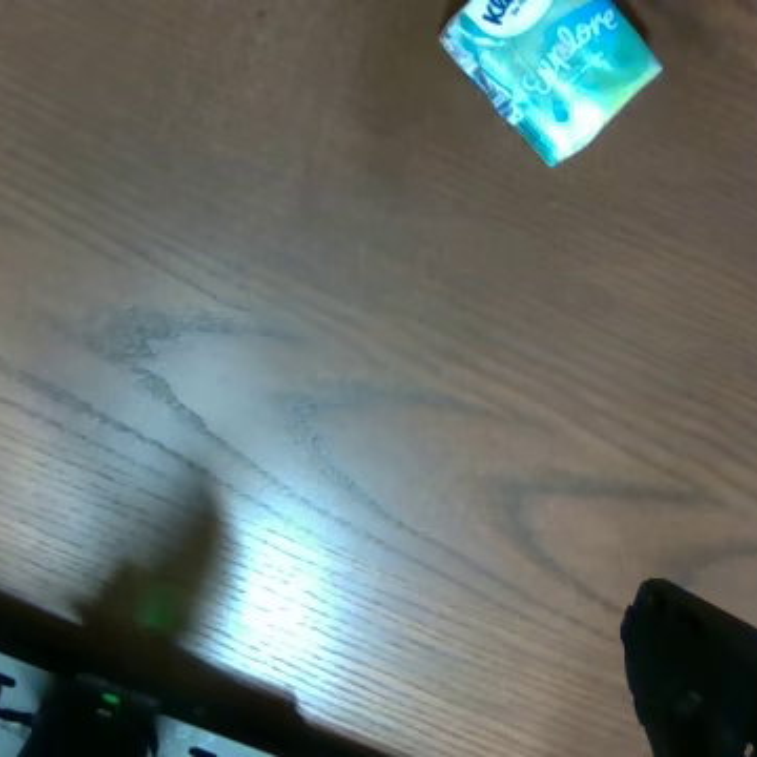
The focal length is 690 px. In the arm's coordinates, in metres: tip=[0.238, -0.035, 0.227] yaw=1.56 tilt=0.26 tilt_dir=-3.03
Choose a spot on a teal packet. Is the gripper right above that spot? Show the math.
Teal packet: at (558, 59)
Going straight down, the gripper lands at: (301, 350)
Offset right in the picture: about 0.100 m
Offset up in the picture: about 0.125 m
Picture right, in the arm's axes = (cos(yaw), sin(yaw)) = (cos(1.56), sin(1.56)) = (0.011, 1.000)
Picture up, in the arm's axes = (-sin(yaw), cos(yaw)) = (-1.000, 0.011)
Move = offset right * picture right + offset up * picture up = 0.100 * (0.011, 1.000) + 0.125 * (-1.000, 0.011) = (-0.124, 0.101) m
Goal = tip + move = (0.238, -0.035) + (-0.124, 0.101) = (0.114, 0.066) m
Distance to move = sqrt((-0.124)^2 + 0.101^2) = 0.160 m
Lined up (within 0.02 m)? 0.160 >= 0.02, so no
